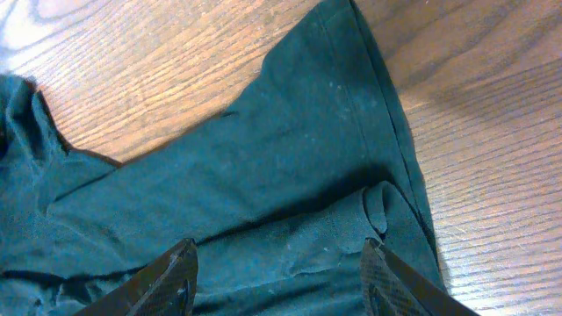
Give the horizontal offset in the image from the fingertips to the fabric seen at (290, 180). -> Right: 0.008m.
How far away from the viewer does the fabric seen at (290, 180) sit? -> 0.218m.
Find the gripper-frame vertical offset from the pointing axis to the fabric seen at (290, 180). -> Down: 0.036m.
